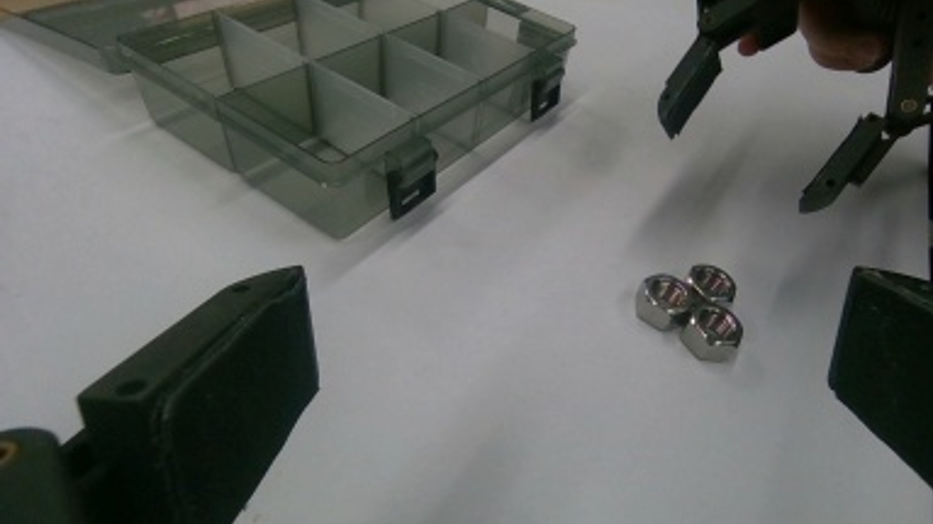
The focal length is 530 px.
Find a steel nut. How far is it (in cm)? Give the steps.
Position in the image: (712, 335)
Endpoints: (700, 359), (725, 309)
Span in pixels = sqrt((725 - 700)^2 + (359 - 309)^2) = 56 px
Real span: about 2.3 cm
Depth = focal length * real span / span in pixels = 530 * 2.3 / 56 = 21.8 cm
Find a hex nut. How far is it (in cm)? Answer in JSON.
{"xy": [712, 283], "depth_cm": 22.9}
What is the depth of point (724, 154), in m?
0.323
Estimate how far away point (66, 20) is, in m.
0.295
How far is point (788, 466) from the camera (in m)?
0.187
